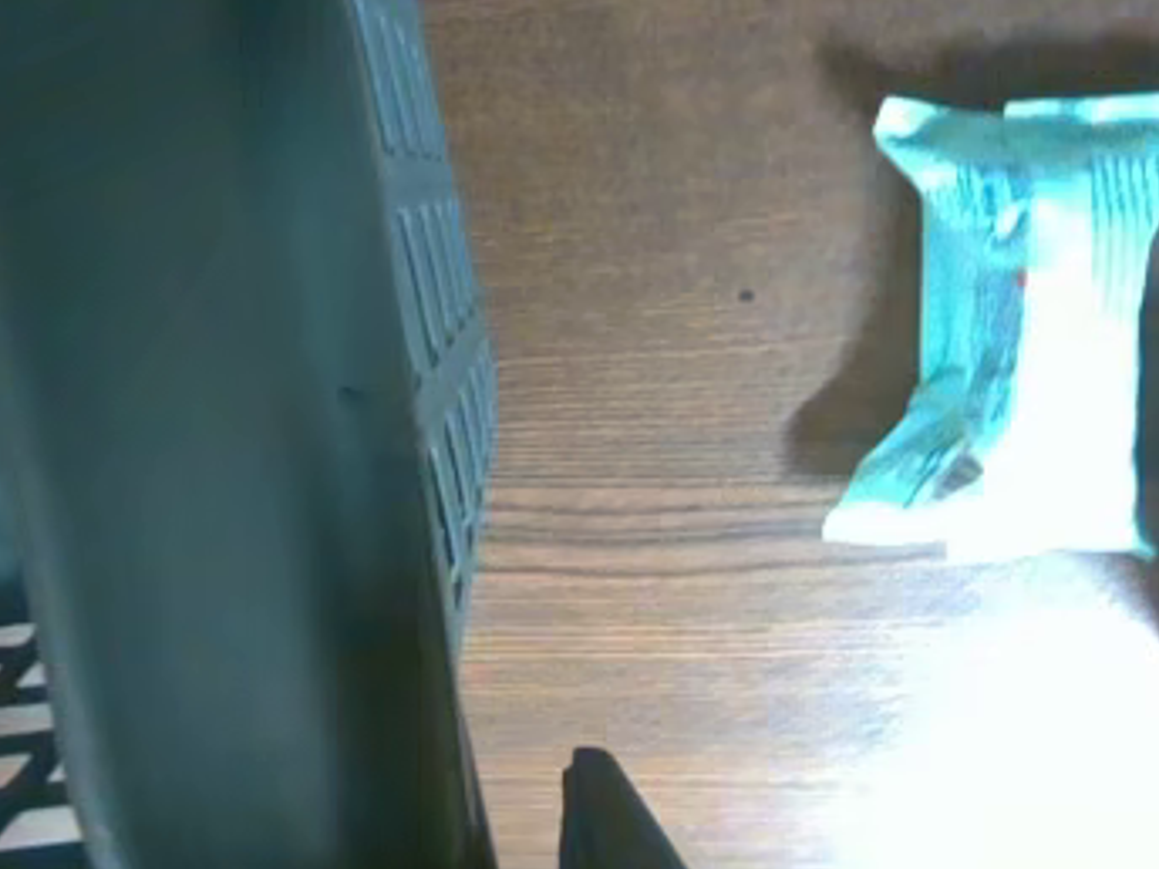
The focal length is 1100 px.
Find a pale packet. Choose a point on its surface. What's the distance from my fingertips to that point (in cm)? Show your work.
Where the fingertips would meet: pixel (432, 805), depth ≈ 9.5 cm
Pale packet: pixel (1002, 479), depth ≈ 26.6 cm
Forward = object depth − fingertip depth = 26.6 − 9.5 = 17.1 cm
Right of the fingertips ≈ 13.9 cm
Down from the fingertips ≈ -1.6 cm
Distance = √(forward² + right² + down²) = √(17.1² + 13.9² + (-1.6)²) = 22.1 cm
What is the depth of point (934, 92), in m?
0.287
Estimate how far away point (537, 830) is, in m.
0.361
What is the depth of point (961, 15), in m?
0.282
